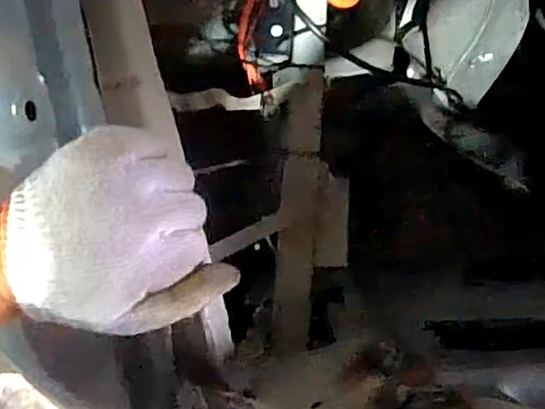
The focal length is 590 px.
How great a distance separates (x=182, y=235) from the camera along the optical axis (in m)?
0.341

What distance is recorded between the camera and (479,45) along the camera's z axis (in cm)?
79.4

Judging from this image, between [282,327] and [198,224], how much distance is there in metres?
0.188

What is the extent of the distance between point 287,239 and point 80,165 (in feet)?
0.755

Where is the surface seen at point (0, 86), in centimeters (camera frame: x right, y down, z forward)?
(-17.0, -7.8, 40.3)

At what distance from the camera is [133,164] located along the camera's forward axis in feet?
1.102

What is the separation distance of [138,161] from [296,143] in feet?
0.698

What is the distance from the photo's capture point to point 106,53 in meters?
0.373

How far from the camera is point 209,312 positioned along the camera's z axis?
1.267ft

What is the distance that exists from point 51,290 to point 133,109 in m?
0.117

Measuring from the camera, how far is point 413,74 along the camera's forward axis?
908mm

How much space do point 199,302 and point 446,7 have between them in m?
0.620

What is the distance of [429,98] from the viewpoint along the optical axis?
905mm

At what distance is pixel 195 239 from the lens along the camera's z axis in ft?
1.148

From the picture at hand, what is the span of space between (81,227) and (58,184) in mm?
29

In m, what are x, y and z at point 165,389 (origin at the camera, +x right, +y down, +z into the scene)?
(-0.060, 0.108, 0.381)

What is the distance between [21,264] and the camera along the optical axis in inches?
13.25

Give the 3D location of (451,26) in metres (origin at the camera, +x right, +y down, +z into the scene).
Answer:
(0.255, -0.253, 0.783)
